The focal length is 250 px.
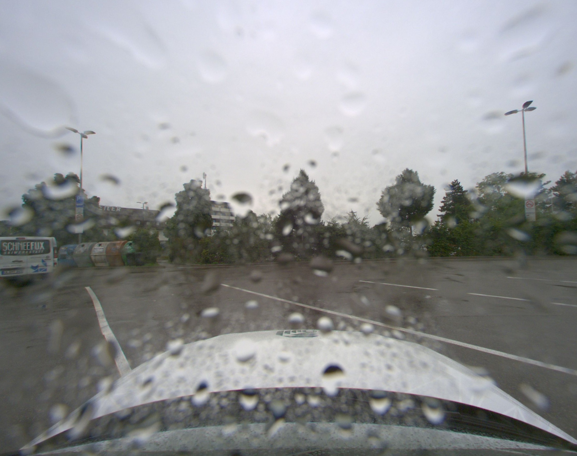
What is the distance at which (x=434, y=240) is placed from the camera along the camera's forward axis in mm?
16881

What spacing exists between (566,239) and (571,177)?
30685mm

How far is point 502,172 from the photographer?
43.8m

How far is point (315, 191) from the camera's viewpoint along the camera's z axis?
60.1ft

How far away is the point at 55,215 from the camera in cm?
1933

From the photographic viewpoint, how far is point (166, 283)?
958 cm

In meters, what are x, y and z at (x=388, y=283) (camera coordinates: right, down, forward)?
(3.28, 1.77, 8.02)

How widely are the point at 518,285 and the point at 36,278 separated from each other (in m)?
16.7

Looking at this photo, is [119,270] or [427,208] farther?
[427,208]

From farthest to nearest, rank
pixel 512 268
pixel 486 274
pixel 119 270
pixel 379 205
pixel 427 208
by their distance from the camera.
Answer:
pixel 379 205, pixel 427 208, pixel 119 270, pixel 512 268, pixel 486 274

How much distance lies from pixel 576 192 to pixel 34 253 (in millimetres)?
54206

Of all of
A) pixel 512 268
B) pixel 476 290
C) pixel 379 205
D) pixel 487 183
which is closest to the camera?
pixel 476 290

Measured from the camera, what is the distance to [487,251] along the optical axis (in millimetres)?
16531

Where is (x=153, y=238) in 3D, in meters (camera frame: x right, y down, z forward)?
(-9.52, 0.72, 17.90)

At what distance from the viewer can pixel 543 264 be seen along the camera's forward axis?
10.9m

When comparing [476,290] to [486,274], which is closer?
[476,290]

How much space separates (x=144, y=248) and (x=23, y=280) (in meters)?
7.53

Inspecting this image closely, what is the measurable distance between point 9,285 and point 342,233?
16.4 m

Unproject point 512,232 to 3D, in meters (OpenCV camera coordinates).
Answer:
(15.21, 0.33, 16.58)

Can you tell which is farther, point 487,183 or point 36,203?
point 487,183

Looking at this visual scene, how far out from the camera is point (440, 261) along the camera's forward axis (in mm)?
13586

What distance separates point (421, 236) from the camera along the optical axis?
17.8 meters

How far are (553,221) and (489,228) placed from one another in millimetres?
3723
